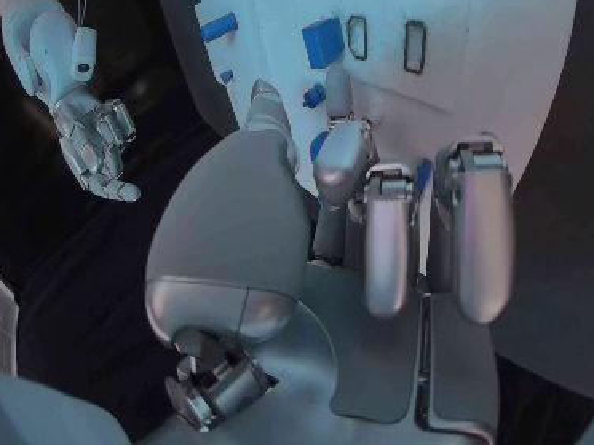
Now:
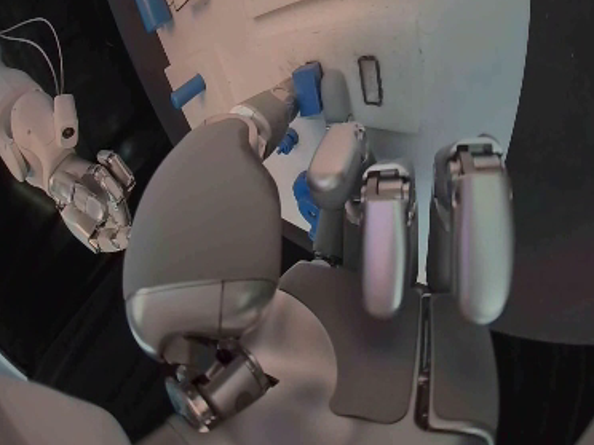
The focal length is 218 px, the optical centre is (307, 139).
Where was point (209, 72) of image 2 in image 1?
[244, 12]
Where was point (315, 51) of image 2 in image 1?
[362, 7]
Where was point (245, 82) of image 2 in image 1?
[280, 27]
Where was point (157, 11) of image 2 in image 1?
out of view
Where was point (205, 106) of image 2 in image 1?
[234, 47]
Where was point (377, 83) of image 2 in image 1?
[421, 51]
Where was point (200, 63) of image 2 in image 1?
[235, 2]
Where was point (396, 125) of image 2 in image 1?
[432, 98]
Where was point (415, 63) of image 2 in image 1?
[462, 39]
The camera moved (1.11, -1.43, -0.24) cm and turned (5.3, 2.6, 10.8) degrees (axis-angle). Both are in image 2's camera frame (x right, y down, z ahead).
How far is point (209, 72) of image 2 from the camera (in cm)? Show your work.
Same point in image 1: (244, 12)
Lens distortion: too large to triangulate
Estimated depth ≈ 20.5 cm
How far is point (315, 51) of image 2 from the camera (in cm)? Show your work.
Same point in image 1: (362, 7)
Lens distortion: too large to triangulate
Estimated depth ≈ 12.4 cm
